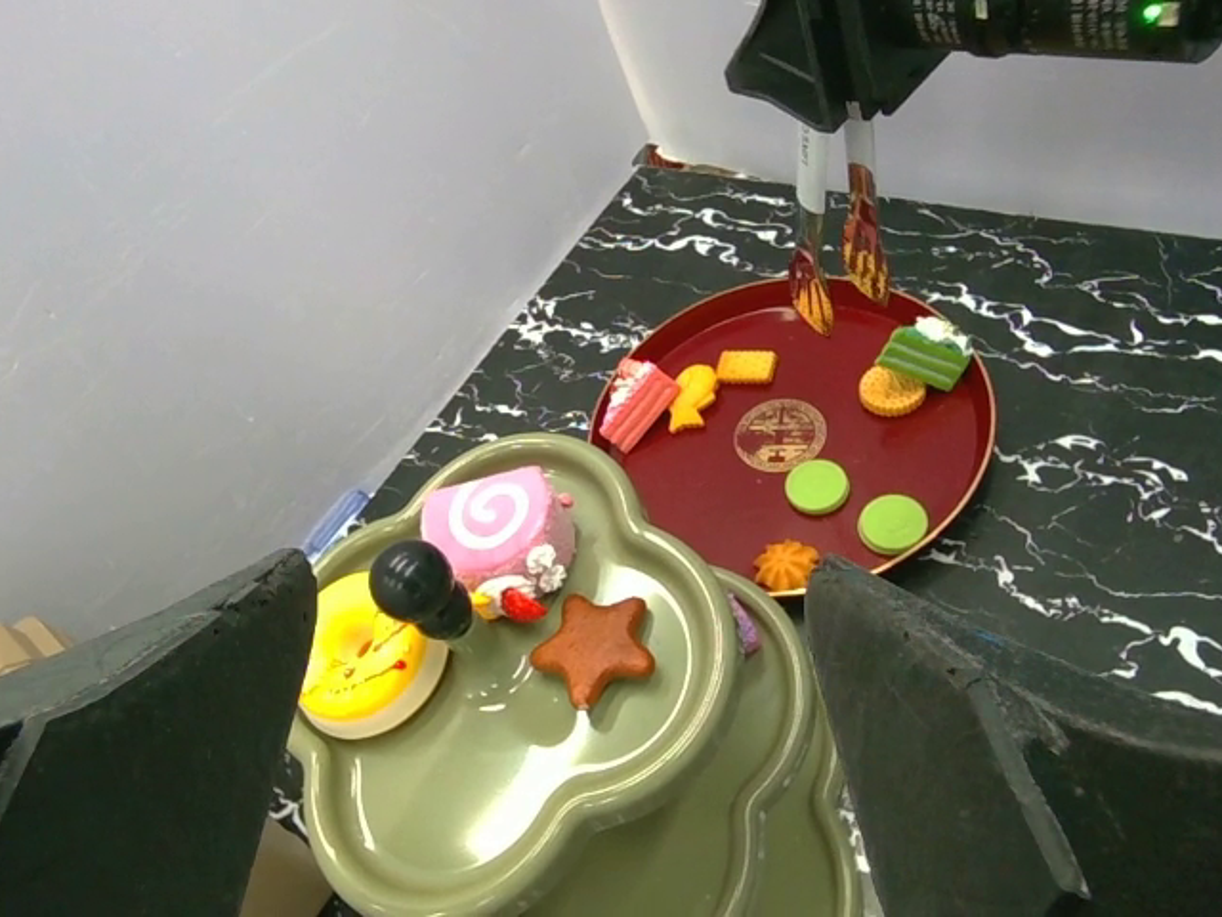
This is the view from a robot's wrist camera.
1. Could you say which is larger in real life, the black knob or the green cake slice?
green cake slice
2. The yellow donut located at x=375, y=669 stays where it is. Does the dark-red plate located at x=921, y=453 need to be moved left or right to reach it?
left
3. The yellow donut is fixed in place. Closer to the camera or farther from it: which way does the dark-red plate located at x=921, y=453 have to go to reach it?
closer
